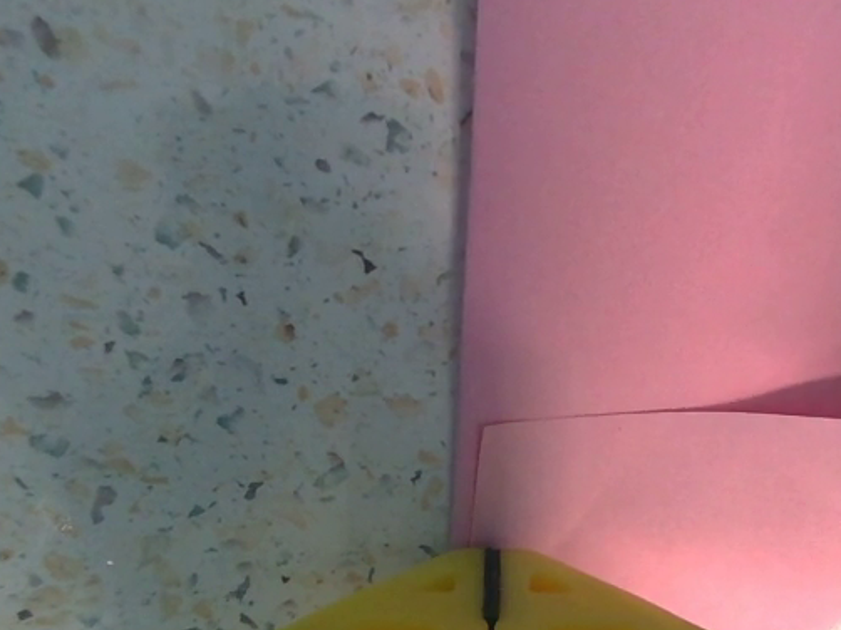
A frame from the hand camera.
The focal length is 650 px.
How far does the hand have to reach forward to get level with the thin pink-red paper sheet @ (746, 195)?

2.2 cm

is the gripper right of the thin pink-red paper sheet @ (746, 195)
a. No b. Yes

a

